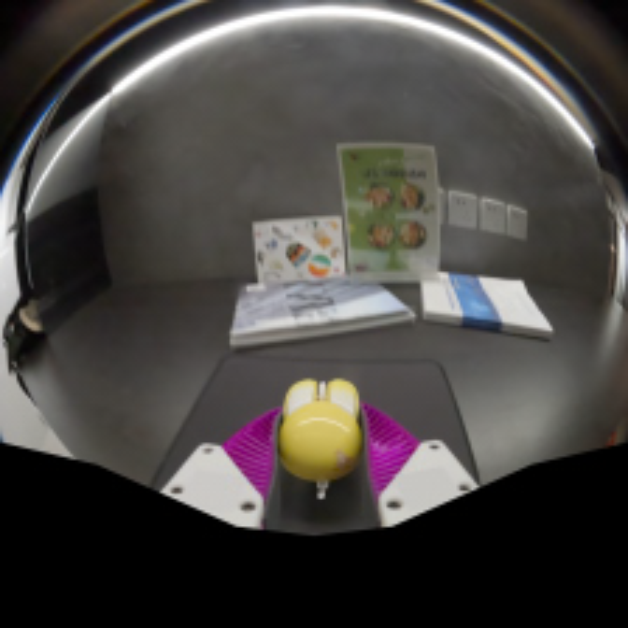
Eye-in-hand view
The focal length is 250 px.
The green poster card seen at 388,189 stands 31.0 centimeters high.
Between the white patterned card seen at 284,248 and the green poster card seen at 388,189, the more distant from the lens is the white patterned card.
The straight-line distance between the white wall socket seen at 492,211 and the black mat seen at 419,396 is 56.2 centimeters.
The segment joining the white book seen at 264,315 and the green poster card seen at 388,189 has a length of 35.3 centimeters.
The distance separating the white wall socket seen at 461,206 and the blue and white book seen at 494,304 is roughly 27.2 centimeters.
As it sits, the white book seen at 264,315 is 2.3 centimeters tall.
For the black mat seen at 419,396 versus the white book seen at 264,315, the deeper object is the white book.
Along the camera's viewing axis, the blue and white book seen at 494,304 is 39.3 centimeters out.
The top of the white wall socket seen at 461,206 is 22.6 centimeters above the work surface.
